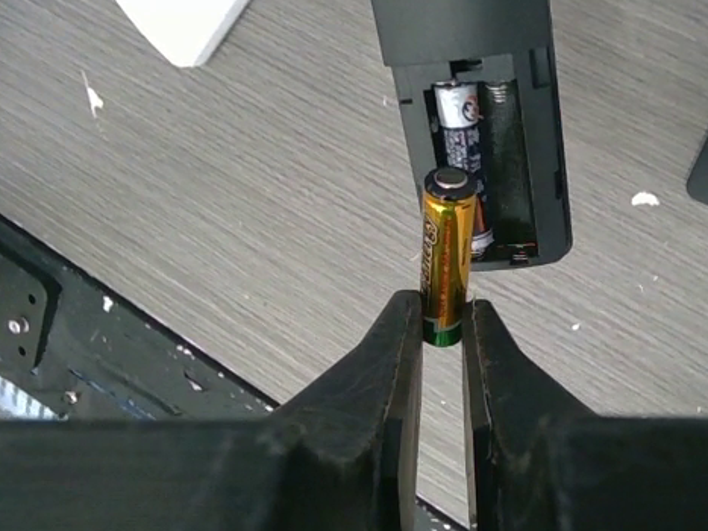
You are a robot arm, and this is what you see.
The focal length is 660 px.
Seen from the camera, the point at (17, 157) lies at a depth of 40.2 centimeters.
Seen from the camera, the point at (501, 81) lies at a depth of 13.9 centimeters.
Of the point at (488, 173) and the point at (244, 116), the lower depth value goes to the point at (488, 173).
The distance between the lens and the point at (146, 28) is 31.2 centimeters.
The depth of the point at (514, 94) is 14.1 centimeters.
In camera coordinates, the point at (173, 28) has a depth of 30.6 centimeters.
